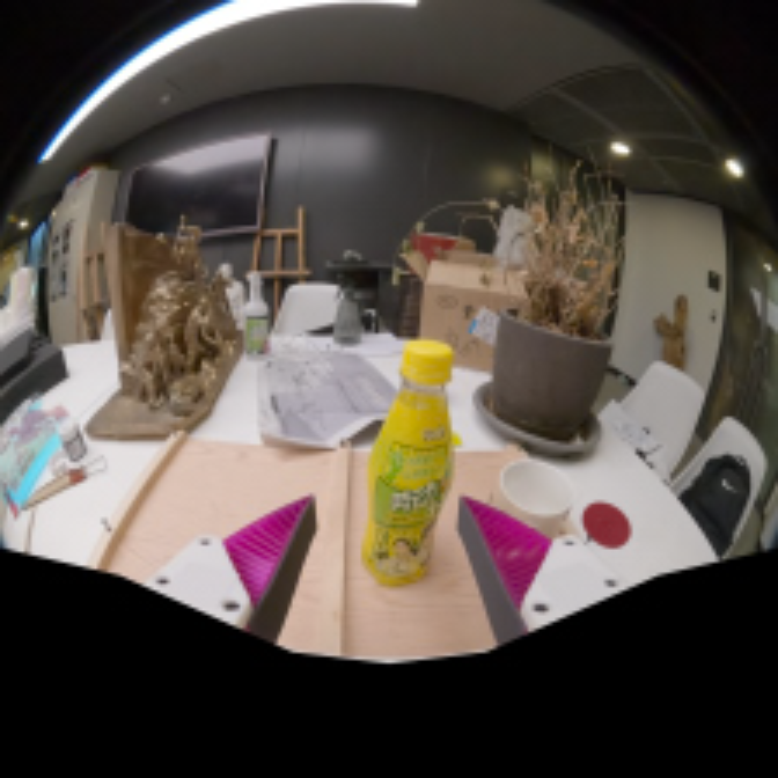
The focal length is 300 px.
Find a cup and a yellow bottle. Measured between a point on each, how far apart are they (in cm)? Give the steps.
Cup: at (533, 491), depth: about 30.5 cm
Yellow bottle: at (411, 460), depth: about 18.8 cm
Gap across the image: about 16.6 cm
Depth gap = 30.5 - 18.8 = 11.7 cm
Straight-line distance = sqrt(gap across the image^2 + depth gap^2) = sqrt(16.6^2 + 11.7^2) = 20.3 cm
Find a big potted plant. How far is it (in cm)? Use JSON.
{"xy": [553, 349], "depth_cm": 40.4}
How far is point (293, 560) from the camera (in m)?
0.11
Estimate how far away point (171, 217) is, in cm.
171.6
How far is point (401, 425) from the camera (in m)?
0.19
